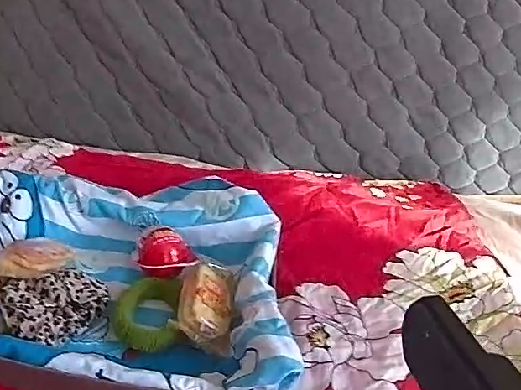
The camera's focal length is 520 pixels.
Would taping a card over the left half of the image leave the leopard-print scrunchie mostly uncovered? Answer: no
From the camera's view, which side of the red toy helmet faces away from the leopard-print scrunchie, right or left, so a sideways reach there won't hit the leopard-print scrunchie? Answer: right
